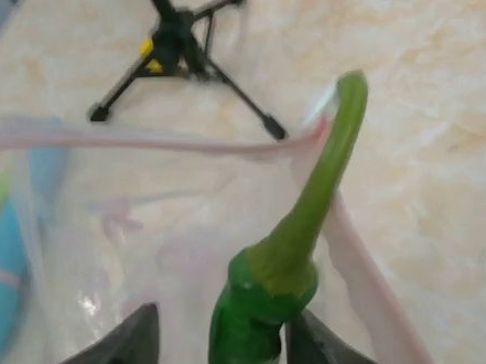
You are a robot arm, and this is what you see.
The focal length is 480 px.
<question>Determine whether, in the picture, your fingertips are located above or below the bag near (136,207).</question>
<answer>below</answer>
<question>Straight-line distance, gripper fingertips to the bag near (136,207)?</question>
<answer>10.4 in</answer>
